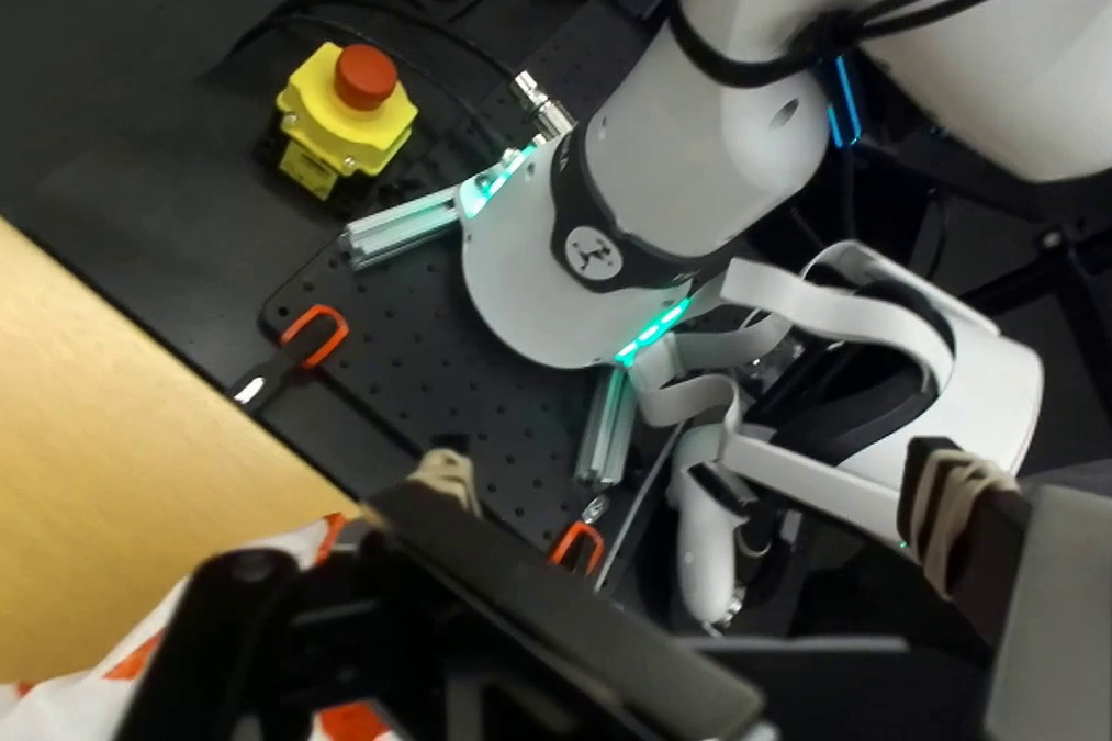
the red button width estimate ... 0.037 m
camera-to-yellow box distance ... 0.506 m
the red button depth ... 0.500 m
